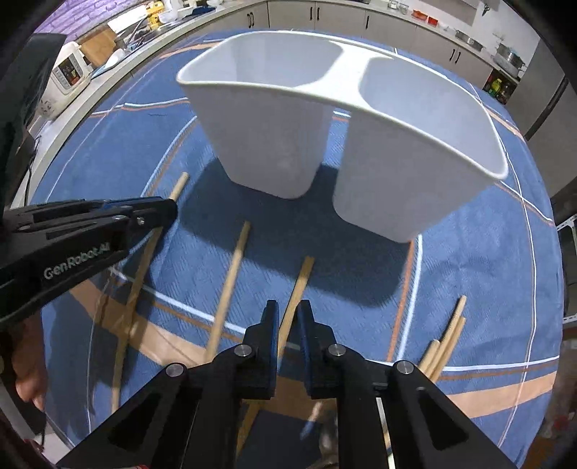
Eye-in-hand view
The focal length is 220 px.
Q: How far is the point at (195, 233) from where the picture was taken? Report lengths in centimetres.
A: It's 14.1 centimetres away.
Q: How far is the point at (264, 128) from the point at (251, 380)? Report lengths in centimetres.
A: I'd say 9.9 centimetres.
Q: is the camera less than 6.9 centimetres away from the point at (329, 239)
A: no
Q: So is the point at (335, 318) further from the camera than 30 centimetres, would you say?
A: no
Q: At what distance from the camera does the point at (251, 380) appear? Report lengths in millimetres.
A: Roughly 66 millimetres.
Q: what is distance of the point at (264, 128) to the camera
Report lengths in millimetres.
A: Estimated at 86 millimetres.
